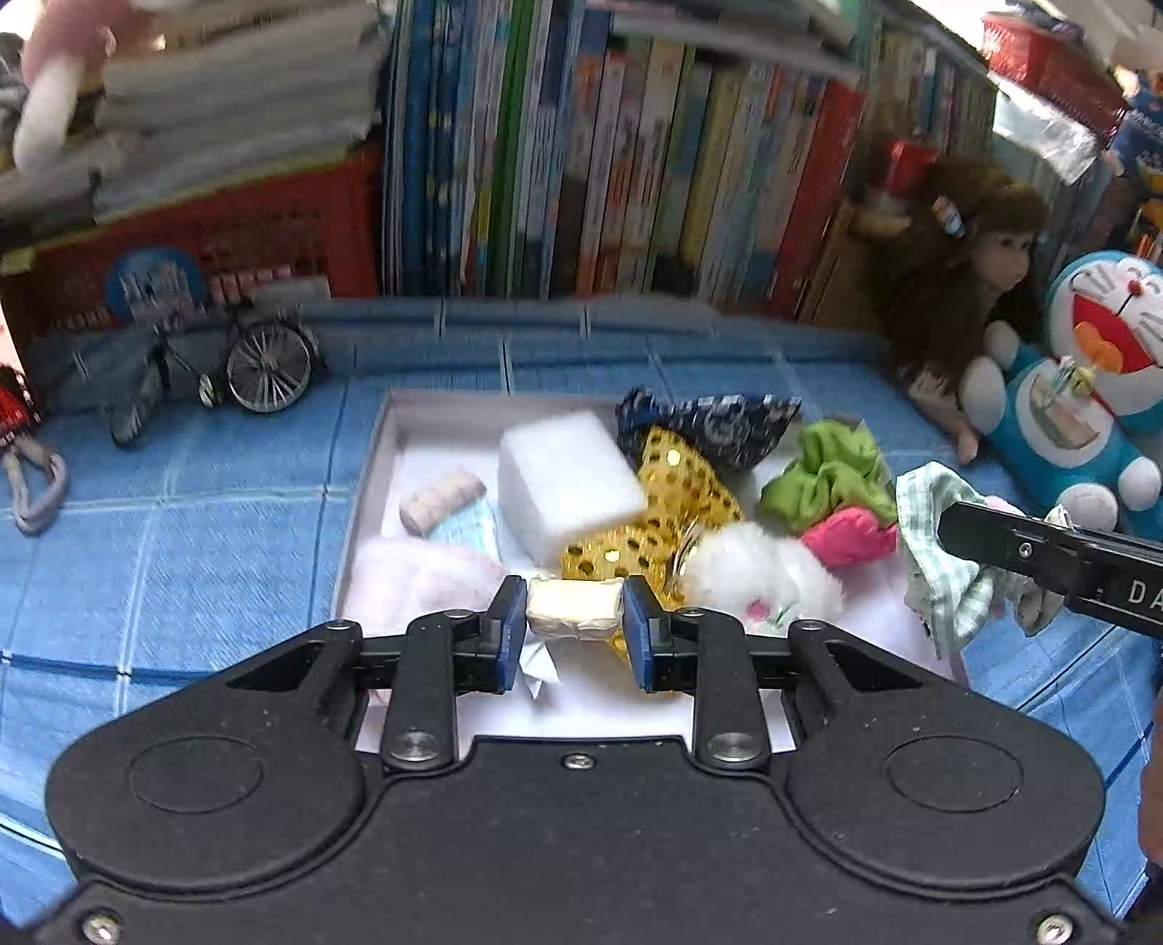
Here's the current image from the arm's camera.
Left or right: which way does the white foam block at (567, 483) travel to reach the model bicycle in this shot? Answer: left
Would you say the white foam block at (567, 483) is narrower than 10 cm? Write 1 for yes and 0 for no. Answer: 1
